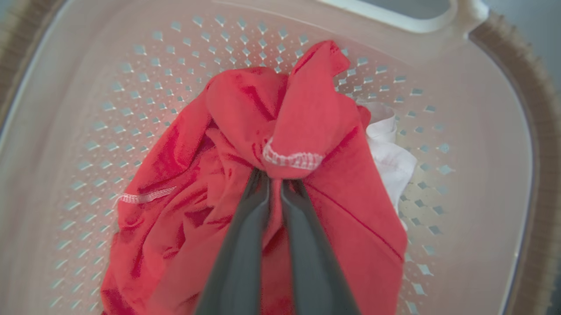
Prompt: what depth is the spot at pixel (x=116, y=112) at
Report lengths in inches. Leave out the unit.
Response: 5.7

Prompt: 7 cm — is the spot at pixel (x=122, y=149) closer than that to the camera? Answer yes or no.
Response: No.

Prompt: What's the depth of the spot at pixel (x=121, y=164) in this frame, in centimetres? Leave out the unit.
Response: 16.7

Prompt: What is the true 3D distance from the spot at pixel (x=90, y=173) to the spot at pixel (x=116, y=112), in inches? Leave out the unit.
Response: 1.8

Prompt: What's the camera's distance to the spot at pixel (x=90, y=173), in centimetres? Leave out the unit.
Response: 14.3

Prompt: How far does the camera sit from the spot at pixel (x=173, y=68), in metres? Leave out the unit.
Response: 0.158

